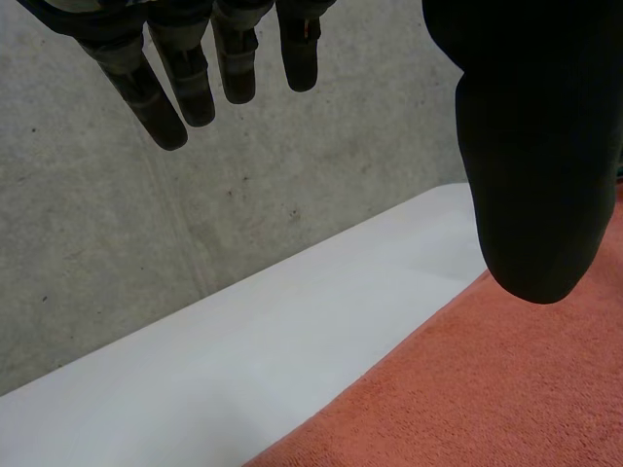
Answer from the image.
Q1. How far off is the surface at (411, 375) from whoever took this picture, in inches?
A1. 11.8 inches.

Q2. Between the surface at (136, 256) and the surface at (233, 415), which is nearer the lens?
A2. The surface at (233, 415).

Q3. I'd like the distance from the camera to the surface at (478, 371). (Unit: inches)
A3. 11.1 inches.

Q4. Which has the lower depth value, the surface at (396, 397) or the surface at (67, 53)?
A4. The surface at (396, 397).

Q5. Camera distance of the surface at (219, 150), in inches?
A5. 25.6 inches.

